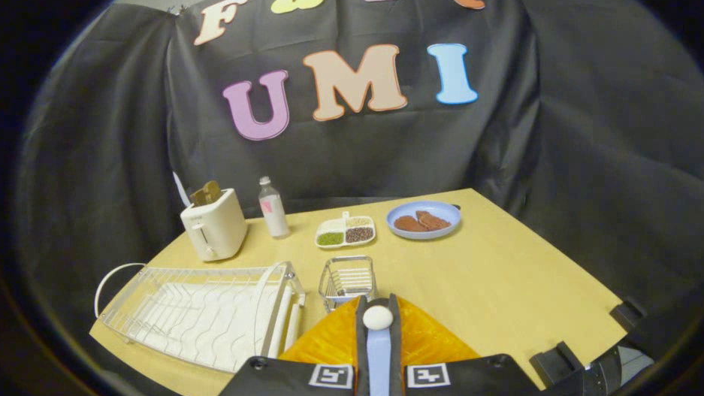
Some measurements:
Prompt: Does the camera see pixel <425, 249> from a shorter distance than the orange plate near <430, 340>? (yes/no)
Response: No.

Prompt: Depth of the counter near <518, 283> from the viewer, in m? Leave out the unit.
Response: 0.351

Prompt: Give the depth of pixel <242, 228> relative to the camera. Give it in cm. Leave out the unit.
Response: 71.0

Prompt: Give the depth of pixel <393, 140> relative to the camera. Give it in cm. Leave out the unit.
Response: 87.5

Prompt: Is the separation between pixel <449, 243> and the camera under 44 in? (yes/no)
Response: Yes.

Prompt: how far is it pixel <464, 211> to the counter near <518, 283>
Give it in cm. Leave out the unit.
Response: 35.7

